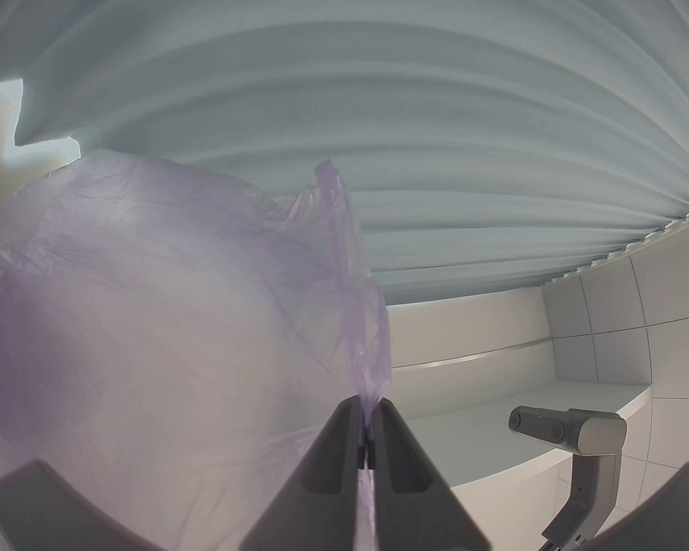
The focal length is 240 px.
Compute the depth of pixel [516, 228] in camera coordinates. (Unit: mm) 772 mm.
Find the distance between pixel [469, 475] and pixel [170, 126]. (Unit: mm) 1554 mm.
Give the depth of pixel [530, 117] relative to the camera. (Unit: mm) 336 mm.
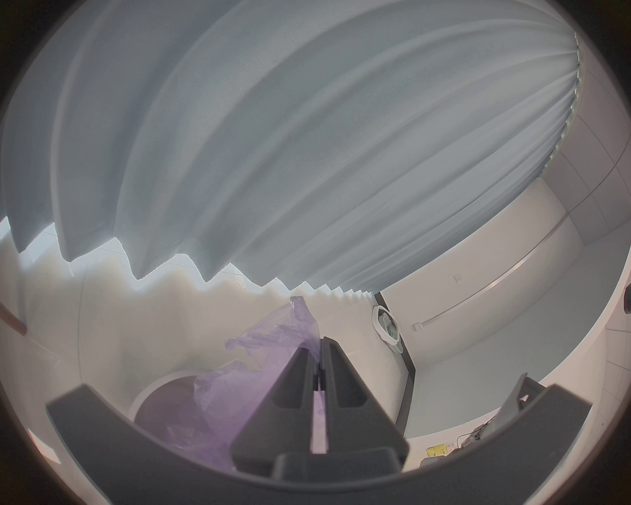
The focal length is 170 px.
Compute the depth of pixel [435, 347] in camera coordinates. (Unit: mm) 1391 mm.
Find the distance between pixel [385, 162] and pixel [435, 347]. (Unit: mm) 1907 mm.
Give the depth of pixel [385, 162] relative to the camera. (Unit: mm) 381 mm.
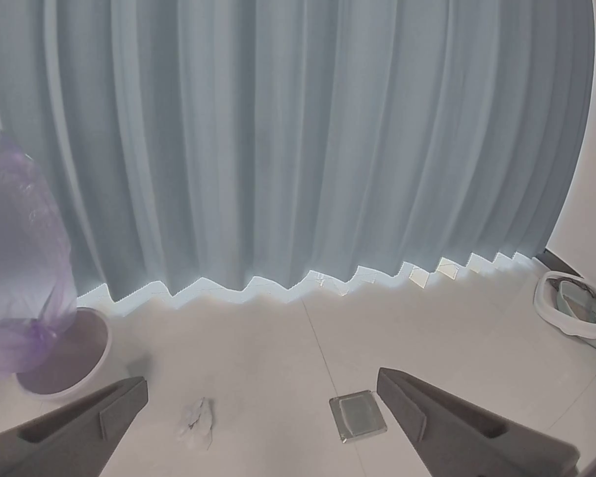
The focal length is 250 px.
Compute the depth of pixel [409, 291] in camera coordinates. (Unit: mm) 943 mm.
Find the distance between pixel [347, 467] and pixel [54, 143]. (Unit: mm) 1091 mm.
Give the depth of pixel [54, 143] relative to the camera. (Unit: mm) 499 mm.
